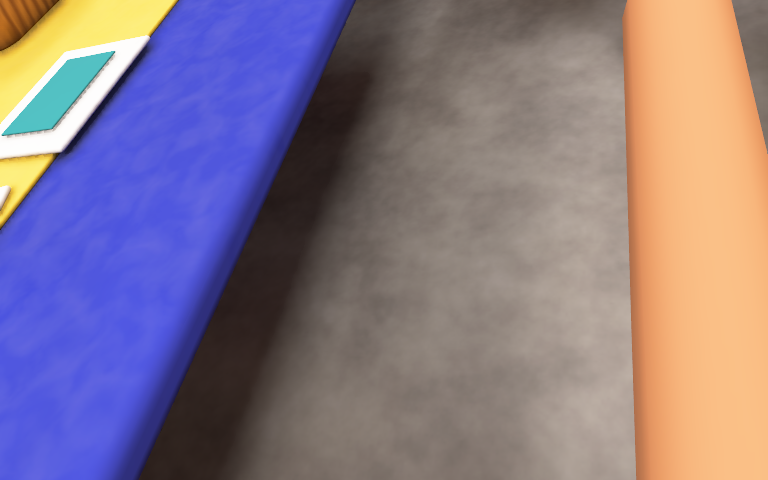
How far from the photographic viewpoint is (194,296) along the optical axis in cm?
55.8

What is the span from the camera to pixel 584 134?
62.01 inches

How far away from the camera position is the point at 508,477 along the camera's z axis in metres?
1.081

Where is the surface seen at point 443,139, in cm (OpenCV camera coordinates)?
(17.2, -29.1, 174.0)

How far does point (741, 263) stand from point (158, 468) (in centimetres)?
136.5

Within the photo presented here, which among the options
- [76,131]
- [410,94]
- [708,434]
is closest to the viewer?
[708,434]

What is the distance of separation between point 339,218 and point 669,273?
57.31 inches

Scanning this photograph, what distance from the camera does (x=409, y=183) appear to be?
1.665 meters

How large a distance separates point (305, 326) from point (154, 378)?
950 millimetres

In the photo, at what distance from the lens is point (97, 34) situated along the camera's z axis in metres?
1.029

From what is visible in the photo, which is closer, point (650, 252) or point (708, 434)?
point (708, 434)

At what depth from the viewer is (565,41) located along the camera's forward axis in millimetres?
1859

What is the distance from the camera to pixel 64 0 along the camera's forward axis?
121.1 centimetres

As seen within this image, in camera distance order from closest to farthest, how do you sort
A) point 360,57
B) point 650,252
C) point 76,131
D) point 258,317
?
point 650,252, point 76,131, point 258,317, point 360,57

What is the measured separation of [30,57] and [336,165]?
2.961ft

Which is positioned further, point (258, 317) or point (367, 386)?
point (258, 317)

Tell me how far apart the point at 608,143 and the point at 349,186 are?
2.320ft

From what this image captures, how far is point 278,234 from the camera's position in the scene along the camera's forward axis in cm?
169.9

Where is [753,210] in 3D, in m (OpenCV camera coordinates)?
(0.142, -0.011, 0.231)

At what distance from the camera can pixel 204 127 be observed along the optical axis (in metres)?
0.733

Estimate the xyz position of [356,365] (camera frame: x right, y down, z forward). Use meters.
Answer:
(-0.061, 0.278, 1.336)

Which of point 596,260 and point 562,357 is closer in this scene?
point 562,357

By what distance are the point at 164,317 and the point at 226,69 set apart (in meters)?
0.405
